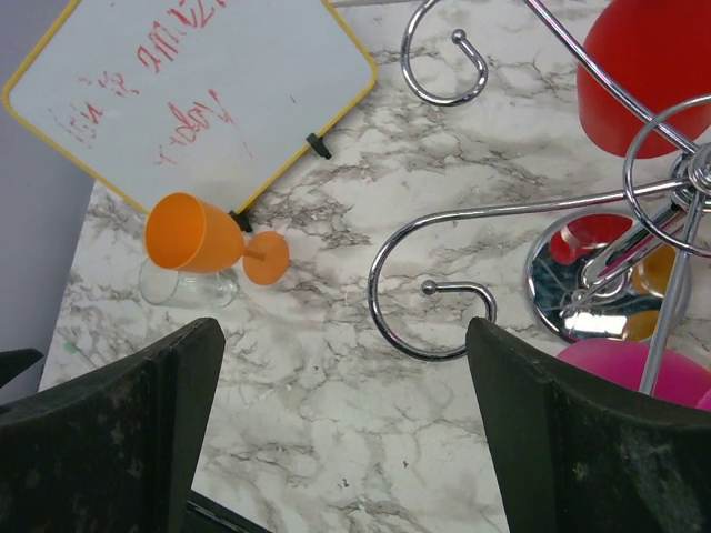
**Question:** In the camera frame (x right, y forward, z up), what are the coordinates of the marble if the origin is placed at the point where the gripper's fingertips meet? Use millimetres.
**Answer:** (-18, 373, -177)

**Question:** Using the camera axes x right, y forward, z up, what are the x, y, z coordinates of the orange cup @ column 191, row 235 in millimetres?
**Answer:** (-195, 505, 39)

